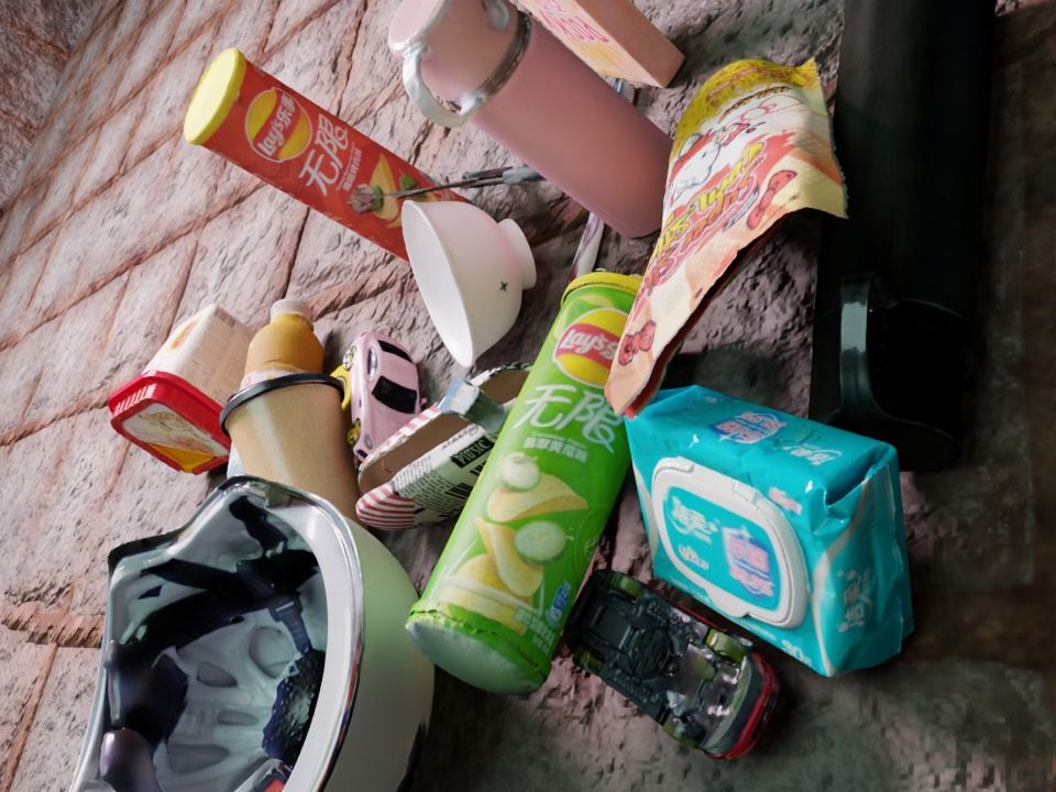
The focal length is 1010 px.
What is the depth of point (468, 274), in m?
0.65
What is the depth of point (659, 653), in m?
0.43
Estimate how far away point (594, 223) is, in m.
0.66
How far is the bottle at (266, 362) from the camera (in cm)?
83.6
